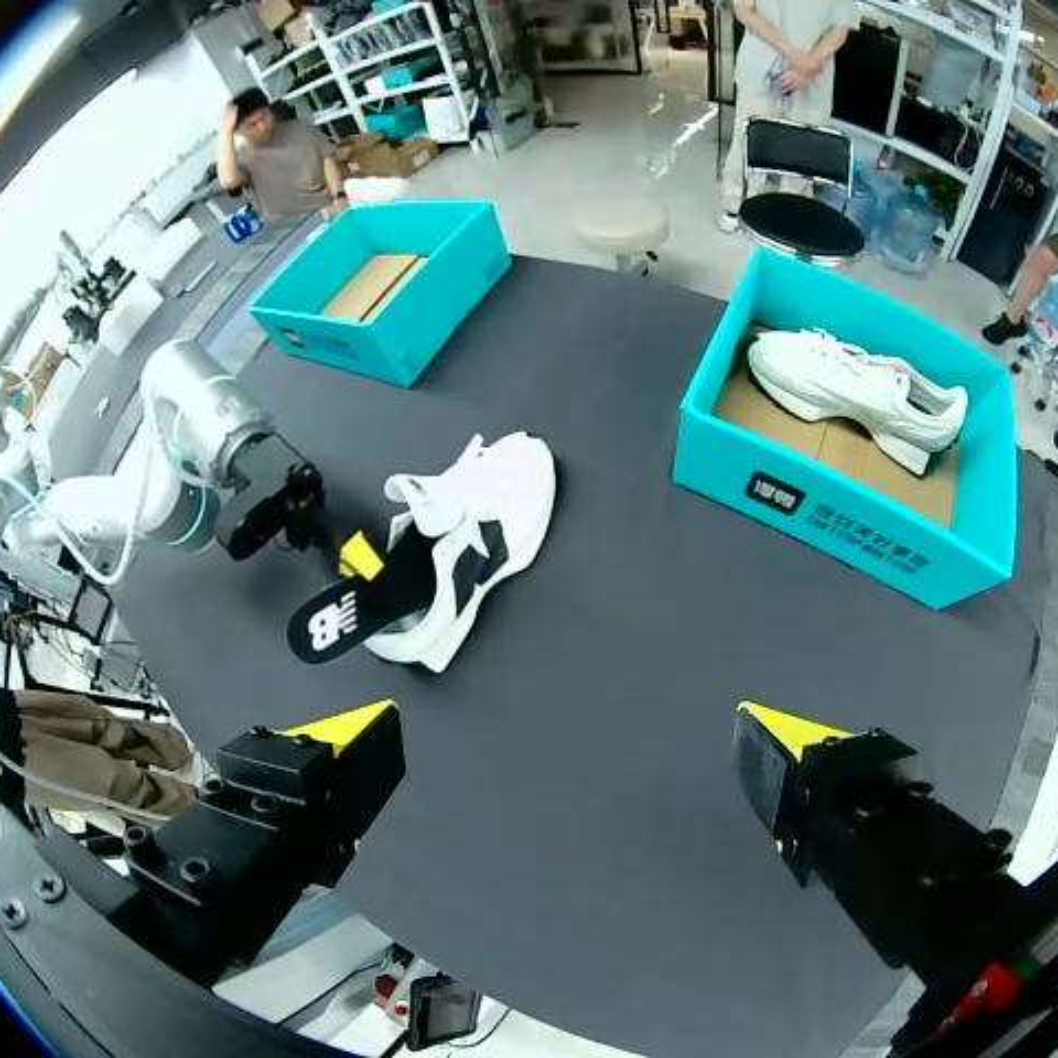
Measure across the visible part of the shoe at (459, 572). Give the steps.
Real size ≈ 24.7 cm
Endpoints: (448, 664), (477, 436)
Size in pixels = √((477 − 448)² + (664 − 436)²) = 230 px
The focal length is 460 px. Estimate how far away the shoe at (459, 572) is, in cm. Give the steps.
Distance = focal length × real size ÷ size in pixels = 460 × 24.7 ÷ 230 = 49.4 cm
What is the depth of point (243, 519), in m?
0.346
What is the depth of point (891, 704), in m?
0.397
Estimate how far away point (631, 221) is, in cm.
120.1
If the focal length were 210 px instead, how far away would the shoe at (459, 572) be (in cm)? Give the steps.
Distance = focal length × real size ÷ size in pixels = 210 × 24.7 ÷ 230 = 22.6 cm
